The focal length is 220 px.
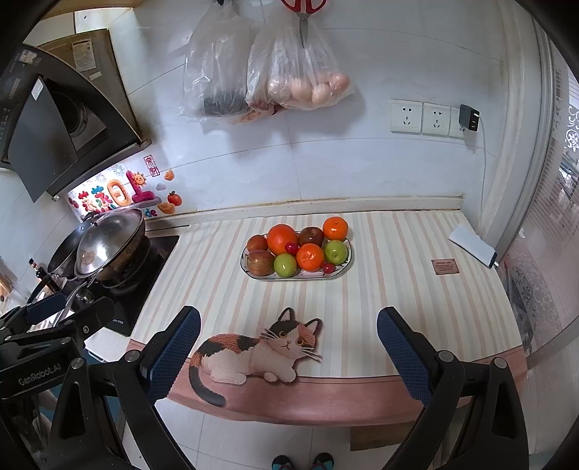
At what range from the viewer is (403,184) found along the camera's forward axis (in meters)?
0.581

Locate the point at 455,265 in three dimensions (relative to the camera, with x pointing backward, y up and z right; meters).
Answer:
(-0.452, -0.050, 0.430)

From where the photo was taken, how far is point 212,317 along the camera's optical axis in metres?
0.483

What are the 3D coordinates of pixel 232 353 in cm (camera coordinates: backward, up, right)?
(-41.2, -22.1, -11.2)

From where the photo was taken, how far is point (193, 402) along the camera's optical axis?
0.359m

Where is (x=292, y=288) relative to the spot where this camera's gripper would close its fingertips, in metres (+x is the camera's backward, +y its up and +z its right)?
(-0.378, -0.061, 0.011)

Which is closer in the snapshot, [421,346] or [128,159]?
[421,346]

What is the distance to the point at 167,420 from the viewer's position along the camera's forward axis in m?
0.868

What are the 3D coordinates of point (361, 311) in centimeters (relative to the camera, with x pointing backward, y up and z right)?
(-43.2, -13.6, 15.4)

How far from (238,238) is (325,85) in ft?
1.598

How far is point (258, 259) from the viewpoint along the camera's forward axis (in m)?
0.501

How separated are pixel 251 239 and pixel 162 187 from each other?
16.27 inches

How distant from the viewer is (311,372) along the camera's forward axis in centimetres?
36.2

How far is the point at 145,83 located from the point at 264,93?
1.264ft

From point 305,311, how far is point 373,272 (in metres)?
0.183

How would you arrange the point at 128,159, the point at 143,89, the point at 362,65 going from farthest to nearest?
the point at 128,159 > the point at 143,89 > the point at 362,65

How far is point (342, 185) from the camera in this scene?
24.35 inches

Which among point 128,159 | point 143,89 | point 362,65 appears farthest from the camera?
point 128,159

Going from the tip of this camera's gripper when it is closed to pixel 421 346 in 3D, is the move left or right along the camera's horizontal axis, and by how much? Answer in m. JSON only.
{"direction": "right", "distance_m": 0.057}

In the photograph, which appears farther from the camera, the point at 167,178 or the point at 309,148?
the point at 167,178

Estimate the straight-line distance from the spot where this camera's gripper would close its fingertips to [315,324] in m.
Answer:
0.333

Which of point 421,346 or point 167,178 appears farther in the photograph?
point 167,178

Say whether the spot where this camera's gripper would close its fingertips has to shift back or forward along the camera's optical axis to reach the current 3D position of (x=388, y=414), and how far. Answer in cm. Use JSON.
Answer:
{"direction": "forward", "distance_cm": 14.4}

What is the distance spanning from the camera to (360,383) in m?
0.327

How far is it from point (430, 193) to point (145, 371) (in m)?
0.753

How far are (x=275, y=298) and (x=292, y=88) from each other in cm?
45.3

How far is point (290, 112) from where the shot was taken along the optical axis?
48.1 cm
